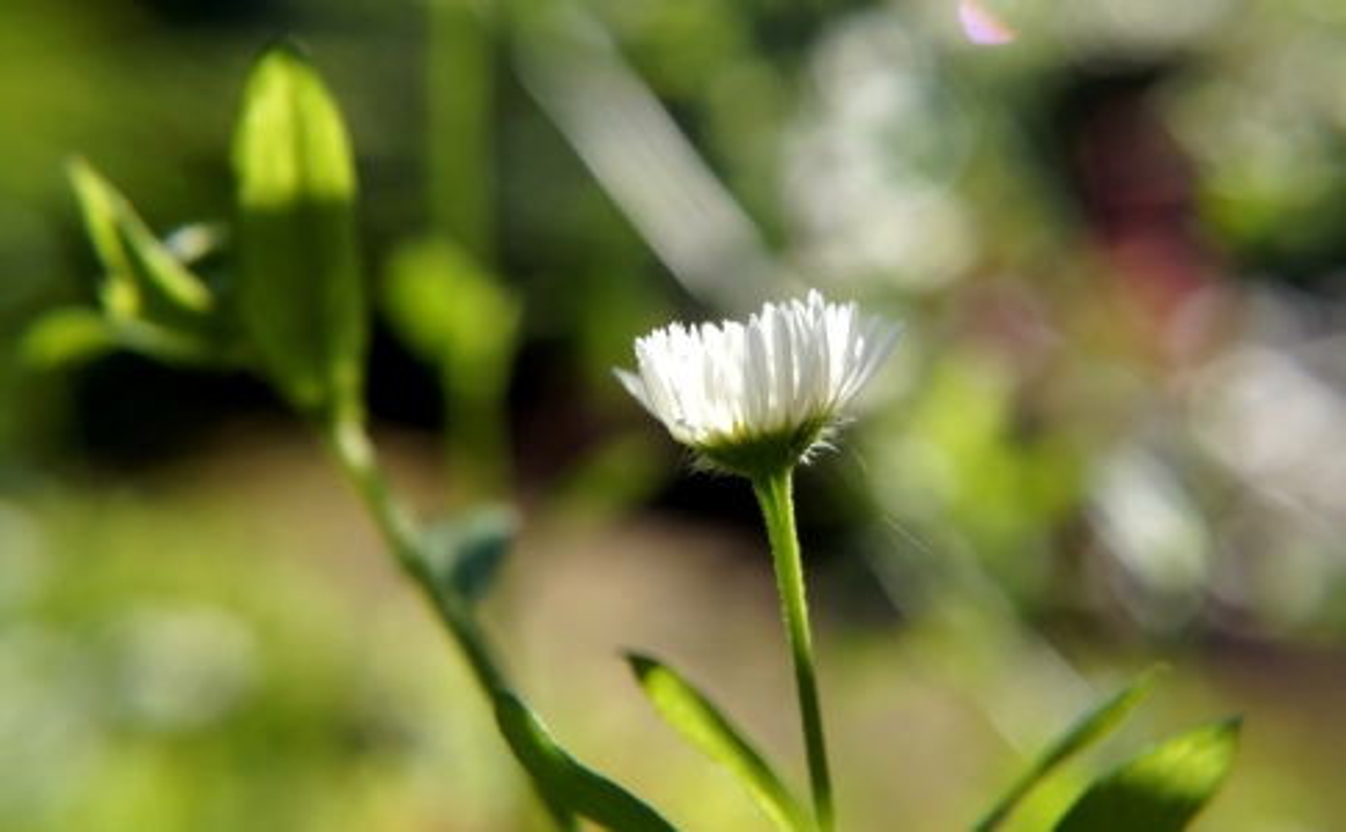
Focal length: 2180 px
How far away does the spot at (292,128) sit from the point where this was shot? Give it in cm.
13.1 cm.

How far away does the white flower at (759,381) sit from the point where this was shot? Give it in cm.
12.1 cm.

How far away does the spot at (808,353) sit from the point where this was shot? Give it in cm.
12.1 cm.

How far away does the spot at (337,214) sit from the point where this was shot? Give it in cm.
13.4 cm.

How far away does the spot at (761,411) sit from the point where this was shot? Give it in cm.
12.1 cm.

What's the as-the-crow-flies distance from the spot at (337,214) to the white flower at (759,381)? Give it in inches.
1.2 in.

